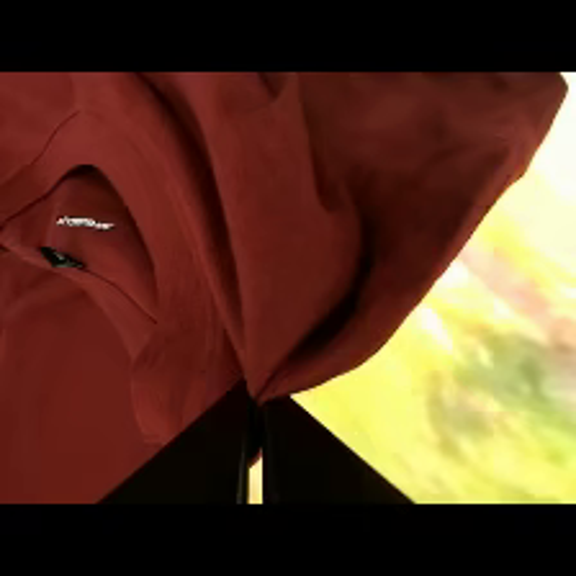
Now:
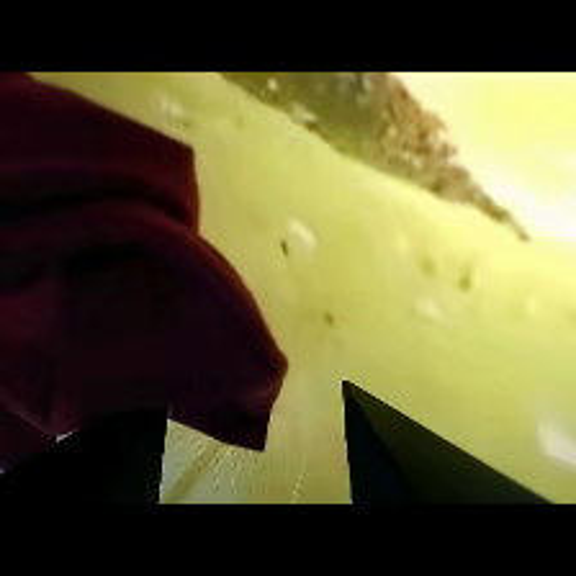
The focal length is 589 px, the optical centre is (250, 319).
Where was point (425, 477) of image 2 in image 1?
on the gripper
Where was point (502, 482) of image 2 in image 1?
on the gripper
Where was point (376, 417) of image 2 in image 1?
on the gripper
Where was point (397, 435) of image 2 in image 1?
on the gripper
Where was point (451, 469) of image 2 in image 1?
on the gripper
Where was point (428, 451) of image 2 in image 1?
on the gripper
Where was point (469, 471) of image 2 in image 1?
on the gripper
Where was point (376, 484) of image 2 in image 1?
on the gripper
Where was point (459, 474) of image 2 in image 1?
on the gripper
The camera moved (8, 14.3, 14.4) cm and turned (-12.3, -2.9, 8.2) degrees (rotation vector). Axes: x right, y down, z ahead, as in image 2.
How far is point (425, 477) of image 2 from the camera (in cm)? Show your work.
Match in image 1: it moves with the camera, so can't triangulate
Estimated depth ≈ 13.3 cm
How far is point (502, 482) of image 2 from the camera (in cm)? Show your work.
Match in image 1: it moves with the camera, so can't triangulate
Estimated depth ≈ 13.0 cm
